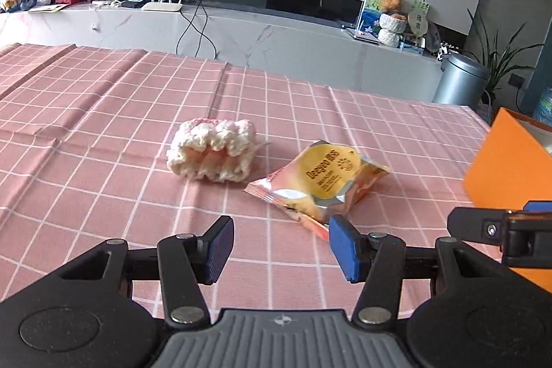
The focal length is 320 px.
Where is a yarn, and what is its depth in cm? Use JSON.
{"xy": [212, 154], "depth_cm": 27.5}
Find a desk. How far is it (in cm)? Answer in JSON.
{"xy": [67, 126], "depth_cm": 31.0}
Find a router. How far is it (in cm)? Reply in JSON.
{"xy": [161, 4], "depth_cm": 137.5}
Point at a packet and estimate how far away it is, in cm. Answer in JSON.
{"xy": [323, 182], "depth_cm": 27.2}
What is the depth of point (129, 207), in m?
0.241
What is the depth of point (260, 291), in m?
0.205
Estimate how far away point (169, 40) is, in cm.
137.4
